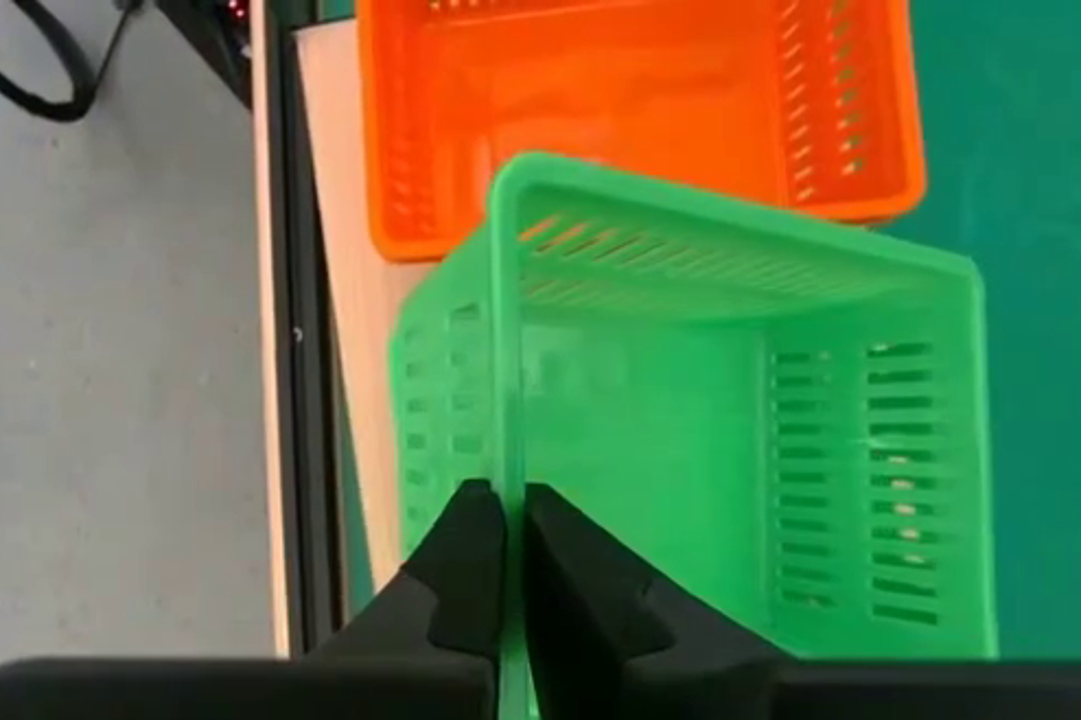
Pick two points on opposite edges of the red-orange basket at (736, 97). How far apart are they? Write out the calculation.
True size ~ 15.4 cm
Edges: (367, 132), (915, 98)
Apparent size = sqrt((915 - 367)**2 + (132 - 98)**2) = 549 px
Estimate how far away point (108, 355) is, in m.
1.19
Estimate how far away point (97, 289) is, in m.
1.20
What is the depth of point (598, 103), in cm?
25.1
